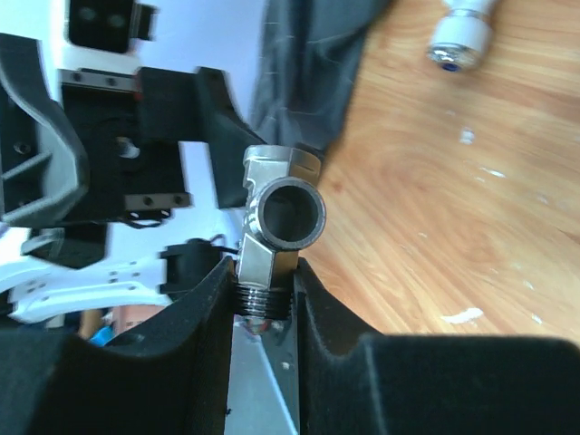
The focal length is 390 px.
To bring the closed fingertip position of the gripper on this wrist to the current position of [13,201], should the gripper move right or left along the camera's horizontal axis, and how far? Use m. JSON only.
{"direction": "left", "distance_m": 0.127}

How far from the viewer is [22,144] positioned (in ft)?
0.633

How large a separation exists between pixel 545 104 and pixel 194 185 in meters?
0.670

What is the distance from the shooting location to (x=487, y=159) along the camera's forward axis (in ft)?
0.937

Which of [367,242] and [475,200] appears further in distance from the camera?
[367,242]

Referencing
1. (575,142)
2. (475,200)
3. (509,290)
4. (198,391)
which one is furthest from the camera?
(475,200)

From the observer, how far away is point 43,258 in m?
0.350

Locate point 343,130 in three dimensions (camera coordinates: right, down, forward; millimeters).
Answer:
(62, -101, 456)

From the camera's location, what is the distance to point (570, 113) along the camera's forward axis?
23.8 cm

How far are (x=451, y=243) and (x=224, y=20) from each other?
1.837 feet

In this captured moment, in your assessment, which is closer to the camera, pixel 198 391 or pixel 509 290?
pixel 198 391

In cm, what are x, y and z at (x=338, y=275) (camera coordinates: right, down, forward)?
(5.4, 6.4, 43.5)

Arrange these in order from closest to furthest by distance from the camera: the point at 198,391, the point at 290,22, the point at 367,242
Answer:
the point at 198,391, the point at 367,242, the point at 290,22

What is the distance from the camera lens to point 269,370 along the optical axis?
549 mm

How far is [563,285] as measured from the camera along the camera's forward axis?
232 millimetres

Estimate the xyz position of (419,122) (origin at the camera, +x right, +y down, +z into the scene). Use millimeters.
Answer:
(115, -85, 350)

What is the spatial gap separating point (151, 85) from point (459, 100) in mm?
234

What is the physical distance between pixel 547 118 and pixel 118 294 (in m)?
0.481

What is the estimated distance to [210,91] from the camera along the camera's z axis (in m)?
0.261

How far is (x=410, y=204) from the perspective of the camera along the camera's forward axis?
35.0 centimetres

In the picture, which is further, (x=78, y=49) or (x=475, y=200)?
(x=475, y=200)

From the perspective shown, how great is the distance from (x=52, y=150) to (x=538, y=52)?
298mm

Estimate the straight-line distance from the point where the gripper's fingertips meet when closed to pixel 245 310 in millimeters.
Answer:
29

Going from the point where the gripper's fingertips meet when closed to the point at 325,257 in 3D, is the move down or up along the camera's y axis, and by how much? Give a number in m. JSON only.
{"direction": "down", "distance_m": 0.029}

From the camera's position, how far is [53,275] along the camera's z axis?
475 mm

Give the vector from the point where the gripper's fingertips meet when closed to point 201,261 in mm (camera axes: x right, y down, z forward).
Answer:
(-107, 39, 363)

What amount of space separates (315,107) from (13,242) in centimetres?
35.2
